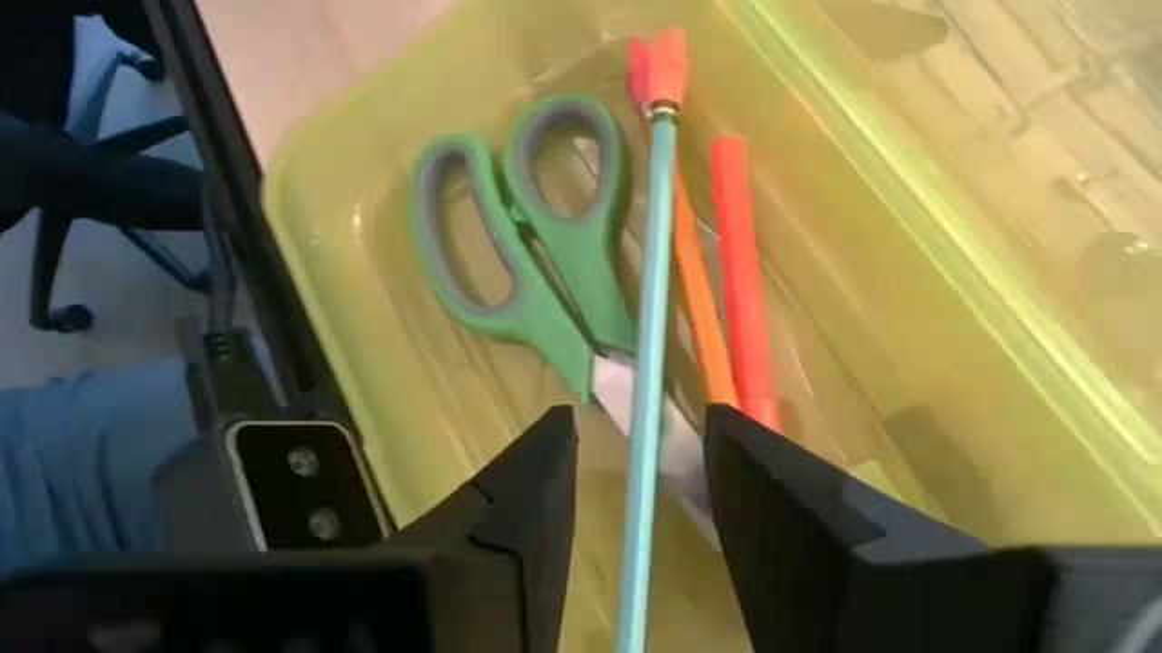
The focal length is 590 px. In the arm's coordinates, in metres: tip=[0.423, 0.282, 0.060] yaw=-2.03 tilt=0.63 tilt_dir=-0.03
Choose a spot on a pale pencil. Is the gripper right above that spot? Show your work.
Pale pencil: at (640, 452)
Spot straight below the gripper: (692, 436)
Offset right in the image ≈ -0.010 m
Offset up in the image ≈ -0.004 m
Image right, in the arm's axes = (cos(yaw), sin(yaw)) = (cos(-2.03), sin(-2.03)) = (-0.443, -0.896)
Image up, in the arm's axes = (-sin(yaw), cos(yaw)) = (0.896, -0.443)
Move = offset right × image right + offset up × image up = -0.010 × (-0.443, -0.896) + (-0.004) × (0.896, -0.443) = (0.001, 0.011) m
New position = tip + move = (0.423, 0.282) + (0.001, 0.011) = (0.424, 0.293) m
Length of the move = √(0.001² + 0.011²) = 0.011 m
Lined up (within 0.02 m)? 0.011 < 0.02, so yes
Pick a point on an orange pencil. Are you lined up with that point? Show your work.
Orange pencil: at (699, 336)
Spot straight below the gripper: (692, 436)
Offset right in the image ≈ 0.003 m
Offset up in the image ≈ 0.027 m
Image right, in the arm's axes = (cos(yaw), sin(yaw)) = (cos(-2.03), sin(-2.03)) = (-0.443, -0.896)
Image up, in the arm's axes = (-sin(yaw), cos(yaw)) = (0.896, -0.443)
Move = offset right × image right + offset up × image up = 0.003 × (-0.443, -0.896) + 0.027 × (0.896, -0.443) = (0.023, -0.015) m
New position = tip + move = (0.423, 0.282) + (0.023, -0.015) = (0.446, 0.267) m
Length of the move = √(0.023² + (-0.015)²) = 0.027 m
Lined up (within 0.02 m)? 0.027 ≥ 0.02, so no
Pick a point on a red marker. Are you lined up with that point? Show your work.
Red marker: at (743, 272)
Spot straight below the gripper: (692, 436)
Offset right in the image ≈ 0.016 m
Offset up in the image ≈ 0.045 m
Image right, in the arm's axes = (cos(yaw), sin(yaw)) = (cos(-2.03), sin(-2.03)) = (-0.443, -0.896)
Image up, in the arm's axes = (-sin(yaw), cos(yaw)) = (0.896, -0.443)
Move = offset right × image right + offset up × image up = 0.016 × (-0.443, -0.896) + 0.045 × (0.896, -0.443) = (0.033, -0.034) m
New position = tip + move = (0.423, 0.282) + (0.033, -0.034) = (0.456, 0.248) m
Length of the move = √(0.033² + (-0.034)²) = 0.047 m
Lined up (within 0.02 m)? 0.047 ≥ 0.02, so no
